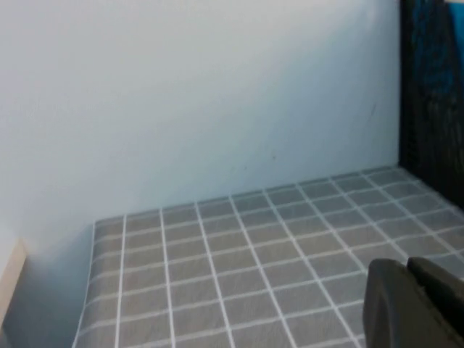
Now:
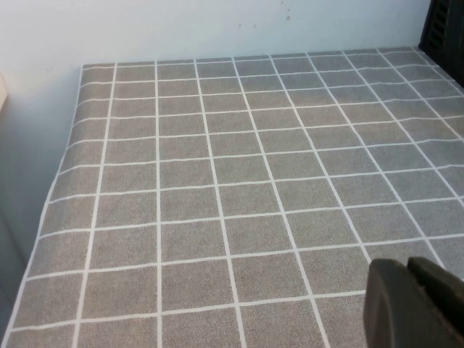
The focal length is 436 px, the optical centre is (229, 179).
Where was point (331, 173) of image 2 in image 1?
[337, 302]
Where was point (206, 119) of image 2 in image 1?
[212, 260]
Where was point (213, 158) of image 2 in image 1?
[223, 300]
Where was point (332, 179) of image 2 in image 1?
[339, 309]
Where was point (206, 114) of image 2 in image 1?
[211, 255]
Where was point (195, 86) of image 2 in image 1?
[198, 228]
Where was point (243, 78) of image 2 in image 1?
[242, 215]
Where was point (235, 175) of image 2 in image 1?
[245, 315]
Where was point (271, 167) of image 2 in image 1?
[279, 303]
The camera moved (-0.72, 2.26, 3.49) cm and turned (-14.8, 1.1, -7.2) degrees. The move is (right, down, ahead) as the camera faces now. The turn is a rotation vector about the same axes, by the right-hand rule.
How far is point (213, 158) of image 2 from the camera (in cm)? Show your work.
In image 1: (223, 300)
Lens distortion: small
Corrected for the turn = (223, 300) rotated by (14.8, -1.1, 7.2) degrees = (207, 183)
Disparity in y = 183 - 158 = 25 px
Pixels from centre = 183 - 179 = 4 px
Depth = (focal length * move down - pixels from centre * move ahead) / disparity = (436 * 2.26 - 4 * 3.49) / 25 = (985.36 - 13.96) / 25 = 971.4 / 25 = 38.9 cm
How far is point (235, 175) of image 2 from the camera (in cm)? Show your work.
In image 1: (245, 315)
Lens distortion: small
Corrected for the turn = (245, 315) rotated by (14.8, -1.1, 7.2) degrees = (227, 199)
Disparity in y = 199 - 175 = 24 px
Pixels from centre = 199 - 179 = 20 px
Depth = (focal length * move down - pixels from centre * move ahead) / disparity = (436 * 2.26 - 20 * 3.49) / 24 = (985.36 - 69.8) / 24 = 915.56 / 24 = 38.1 cm
